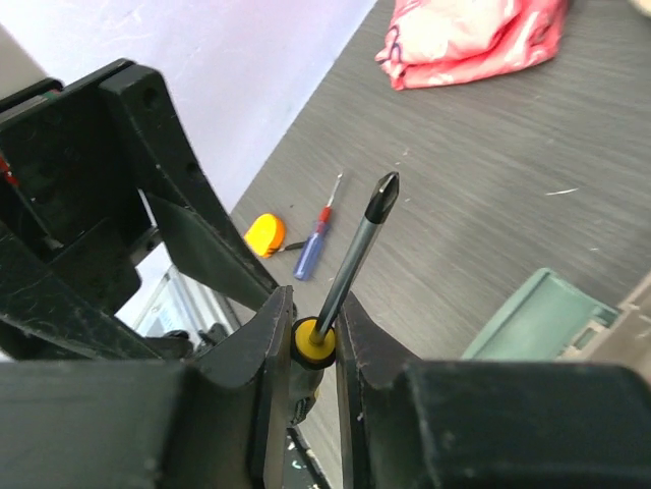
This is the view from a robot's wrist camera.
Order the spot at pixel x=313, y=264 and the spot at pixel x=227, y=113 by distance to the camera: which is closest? the spot at pixel x=313, y=264
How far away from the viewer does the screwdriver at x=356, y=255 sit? approximately 9.6 centimetres
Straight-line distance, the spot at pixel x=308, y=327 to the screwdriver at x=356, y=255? approximately 4.1 centimetres
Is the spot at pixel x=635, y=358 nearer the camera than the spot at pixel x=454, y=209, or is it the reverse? the spot at pixel x=635, y=358
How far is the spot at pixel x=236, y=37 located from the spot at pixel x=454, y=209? approximately 43.3 centimetres
